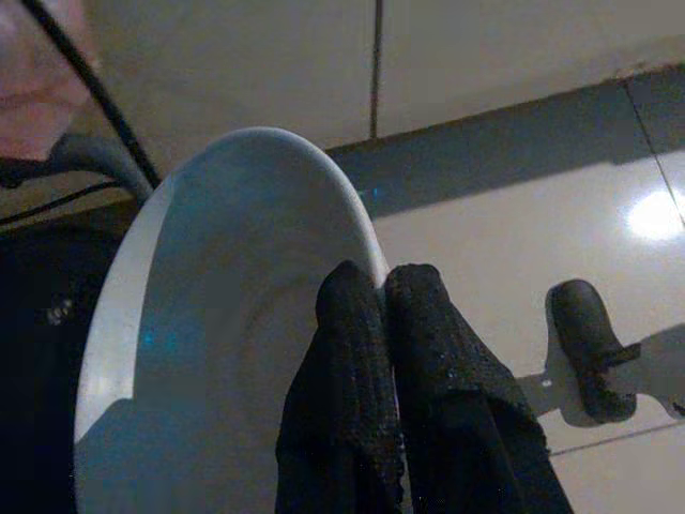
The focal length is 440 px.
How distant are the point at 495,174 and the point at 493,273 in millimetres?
155

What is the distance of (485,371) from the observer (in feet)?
0.21

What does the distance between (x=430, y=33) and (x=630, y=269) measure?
447 mm

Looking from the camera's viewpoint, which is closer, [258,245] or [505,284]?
[258,245]

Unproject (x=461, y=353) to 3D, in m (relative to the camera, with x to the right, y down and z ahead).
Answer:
(0.018, 0.015, 0.067)

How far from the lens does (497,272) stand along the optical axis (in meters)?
0.64

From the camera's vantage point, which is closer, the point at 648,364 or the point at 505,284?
the point at 648,364

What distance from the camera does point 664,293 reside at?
61.9 centimetres

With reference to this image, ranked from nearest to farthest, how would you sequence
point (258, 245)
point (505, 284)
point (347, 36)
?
point (258, 245) < point (347, 36) < point (505, 284)

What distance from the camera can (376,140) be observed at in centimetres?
67.4

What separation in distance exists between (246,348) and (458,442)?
13.8 centimetres

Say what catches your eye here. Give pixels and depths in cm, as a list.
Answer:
- white bowl (213, 353): 18.8 cm

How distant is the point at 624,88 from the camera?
2.228 feet

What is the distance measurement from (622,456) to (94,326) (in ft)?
2.15

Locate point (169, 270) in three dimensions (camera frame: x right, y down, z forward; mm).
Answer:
(-77, 5, 189)

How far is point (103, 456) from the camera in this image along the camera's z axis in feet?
0.54

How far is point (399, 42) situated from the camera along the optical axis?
463 mm

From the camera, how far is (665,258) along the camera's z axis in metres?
0.63
